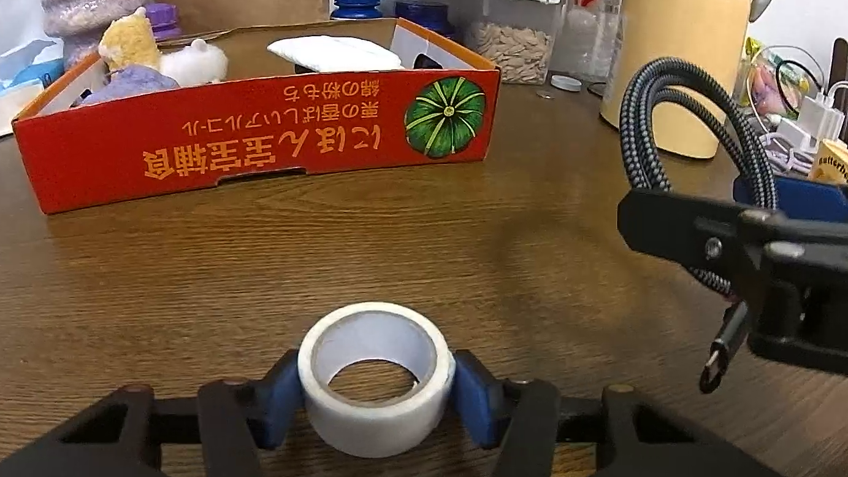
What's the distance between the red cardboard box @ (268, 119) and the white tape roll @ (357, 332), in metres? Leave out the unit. 0.158
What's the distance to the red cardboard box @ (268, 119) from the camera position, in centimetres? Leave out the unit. 26.1
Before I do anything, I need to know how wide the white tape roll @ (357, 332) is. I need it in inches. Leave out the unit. 1.8
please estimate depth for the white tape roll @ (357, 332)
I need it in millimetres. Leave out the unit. 159
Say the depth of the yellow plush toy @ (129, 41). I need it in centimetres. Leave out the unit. 34.4
